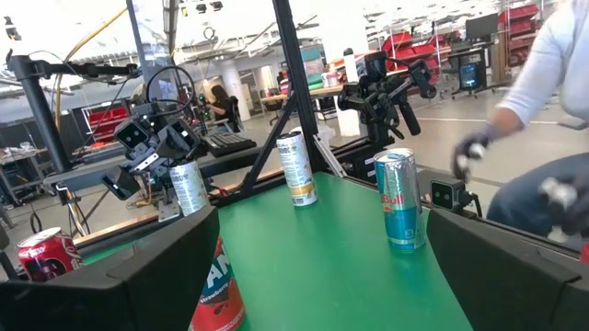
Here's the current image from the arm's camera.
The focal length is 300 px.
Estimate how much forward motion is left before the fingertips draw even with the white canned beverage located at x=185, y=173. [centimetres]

About 37.9 cm.

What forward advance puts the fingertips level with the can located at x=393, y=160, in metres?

0.261 m more.

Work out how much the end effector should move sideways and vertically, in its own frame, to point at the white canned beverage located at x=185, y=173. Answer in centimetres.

Move 20.3 cm left and 12.6 cm down.

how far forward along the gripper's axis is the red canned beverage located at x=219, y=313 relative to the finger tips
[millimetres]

About 157 mm, forward only.

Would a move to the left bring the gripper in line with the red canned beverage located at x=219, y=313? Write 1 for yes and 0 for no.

1

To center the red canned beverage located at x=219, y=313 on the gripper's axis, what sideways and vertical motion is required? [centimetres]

The gripper should go 9.7 cm left and 20.8 cm down.

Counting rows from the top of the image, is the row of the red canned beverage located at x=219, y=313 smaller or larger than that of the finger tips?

The row number is larger for the red canned beverage located at x=219, y=313.

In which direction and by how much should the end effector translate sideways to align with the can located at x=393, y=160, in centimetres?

Should be 11.0 cm right.

